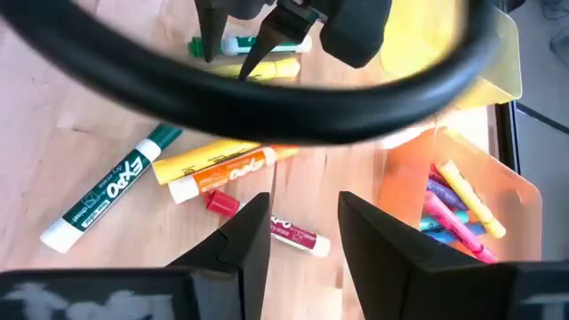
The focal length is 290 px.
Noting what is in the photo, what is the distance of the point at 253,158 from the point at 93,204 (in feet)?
0.40

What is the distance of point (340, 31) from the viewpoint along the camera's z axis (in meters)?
0.18

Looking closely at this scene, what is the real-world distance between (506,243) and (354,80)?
0.28 metres

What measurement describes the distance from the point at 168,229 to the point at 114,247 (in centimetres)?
3.8

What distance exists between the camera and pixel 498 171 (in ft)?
1.07

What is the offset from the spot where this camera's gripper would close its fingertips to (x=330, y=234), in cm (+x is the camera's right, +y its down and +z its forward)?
(3.6, 5.8, 17.8)

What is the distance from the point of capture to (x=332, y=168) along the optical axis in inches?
11.94

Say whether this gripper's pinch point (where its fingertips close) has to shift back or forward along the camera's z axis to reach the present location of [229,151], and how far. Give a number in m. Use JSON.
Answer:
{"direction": "forward", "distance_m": 0.134}

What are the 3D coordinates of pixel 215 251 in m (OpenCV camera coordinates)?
(-0.015, 0.021, 0.065)

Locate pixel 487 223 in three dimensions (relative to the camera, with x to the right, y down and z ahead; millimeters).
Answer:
(246, 79, 343)

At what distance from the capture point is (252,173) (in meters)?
0.27

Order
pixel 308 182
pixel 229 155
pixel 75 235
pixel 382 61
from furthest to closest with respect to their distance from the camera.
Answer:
pixel 382 61
pixel 308 182
pixel 229 155
pixel 75 235

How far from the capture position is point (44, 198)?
19.6cm

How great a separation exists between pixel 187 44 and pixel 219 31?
48 millimetres

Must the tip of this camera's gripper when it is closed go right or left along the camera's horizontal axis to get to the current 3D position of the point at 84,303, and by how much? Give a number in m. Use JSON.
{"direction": "left", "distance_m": 0.036}

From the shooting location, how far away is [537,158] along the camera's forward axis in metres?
1.88

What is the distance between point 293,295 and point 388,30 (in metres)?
0.33

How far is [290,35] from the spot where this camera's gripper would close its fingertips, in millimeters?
129

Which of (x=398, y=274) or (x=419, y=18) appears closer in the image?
(x=398, y=274)

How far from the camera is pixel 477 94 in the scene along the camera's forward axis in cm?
36.3

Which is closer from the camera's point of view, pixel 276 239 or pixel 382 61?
pixel 276 239

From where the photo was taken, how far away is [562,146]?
2053mm

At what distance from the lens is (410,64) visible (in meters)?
0.34

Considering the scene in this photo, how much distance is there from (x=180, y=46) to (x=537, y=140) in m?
2.46

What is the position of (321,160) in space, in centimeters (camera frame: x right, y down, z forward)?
(4.0, 0.3, 29.9)

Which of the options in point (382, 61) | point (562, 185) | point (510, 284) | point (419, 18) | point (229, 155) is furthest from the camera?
point (562, 185)

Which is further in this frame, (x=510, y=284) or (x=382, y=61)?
(x=382, y=61)
